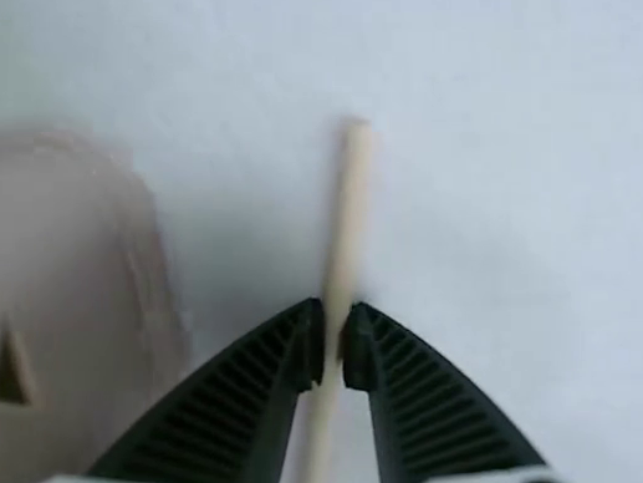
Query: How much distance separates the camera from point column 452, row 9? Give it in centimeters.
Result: Close to 10 centimeters.
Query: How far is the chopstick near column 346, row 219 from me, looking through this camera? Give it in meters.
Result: 0.12 meters or so.
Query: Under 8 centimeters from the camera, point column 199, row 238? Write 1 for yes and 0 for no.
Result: 0
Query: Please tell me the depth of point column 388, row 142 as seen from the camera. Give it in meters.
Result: Its depth is about 0.11 meters.
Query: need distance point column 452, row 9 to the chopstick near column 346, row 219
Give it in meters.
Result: The distance is about 0.04 meters.
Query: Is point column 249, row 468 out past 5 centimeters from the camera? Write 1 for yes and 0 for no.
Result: 1
